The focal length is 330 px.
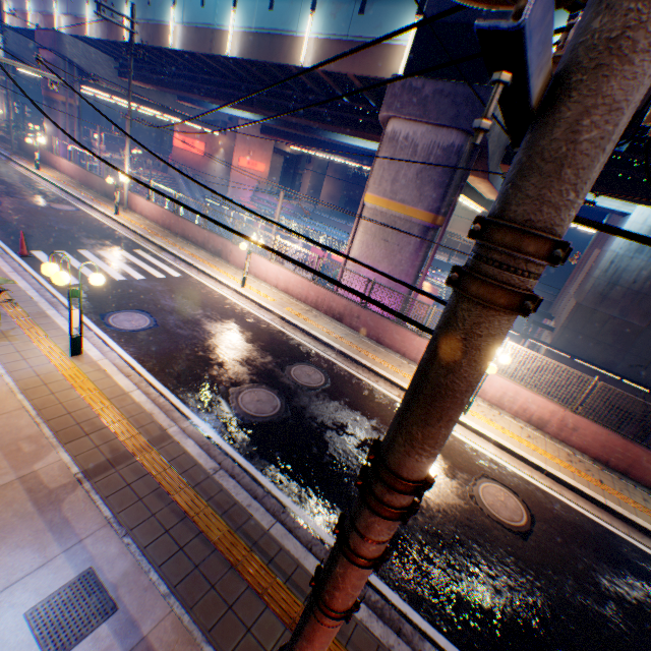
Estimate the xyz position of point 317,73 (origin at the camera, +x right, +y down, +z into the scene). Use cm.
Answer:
(-35, -1163, 1504)

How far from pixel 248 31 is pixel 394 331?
54.0 feet

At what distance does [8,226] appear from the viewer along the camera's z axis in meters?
13.5

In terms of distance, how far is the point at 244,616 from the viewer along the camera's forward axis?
4113 millimetres

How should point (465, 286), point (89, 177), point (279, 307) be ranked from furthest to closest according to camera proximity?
1. point (89, 177)
2. point (279, 307)
3. point (465, 286)

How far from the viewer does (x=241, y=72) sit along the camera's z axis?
19.2 m

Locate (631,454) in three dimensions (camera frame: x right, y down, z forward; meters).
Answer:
(8.62, 3.63, 9.18)

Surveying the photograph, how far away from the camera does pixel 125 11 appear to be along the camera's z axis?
20656 mm

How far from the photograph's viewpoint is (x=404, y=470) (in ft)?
3.96

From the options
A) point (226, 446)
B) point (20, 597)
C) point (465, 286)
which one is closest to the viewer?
point (465, 286)

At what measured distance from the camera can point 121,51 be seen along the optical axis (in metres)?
23.9

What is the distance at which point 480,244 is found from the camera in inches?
37.4

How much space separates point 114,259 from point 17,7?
3387 cm

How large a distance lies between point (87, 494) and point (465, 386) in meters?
6.02

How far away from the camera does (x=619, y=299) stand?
17.1 meters

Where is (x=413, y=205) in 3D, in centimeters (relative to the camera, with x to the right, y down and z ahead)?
(342, -464, 1265)

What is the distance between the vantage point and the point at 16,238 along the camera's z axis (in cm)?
1266

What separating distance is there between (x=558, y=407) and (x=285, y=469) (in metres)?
8.63

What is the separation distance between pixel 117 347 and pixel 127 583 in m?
5.92

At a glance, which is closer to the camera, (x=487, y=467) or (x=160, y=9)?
(x=487, y=467)

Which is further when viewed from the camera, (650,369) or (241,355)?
(650,369)

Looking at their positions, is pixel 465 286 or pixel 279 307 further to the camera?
pixel 279 307

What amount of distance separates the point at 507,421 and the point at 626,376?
1278 centimetres
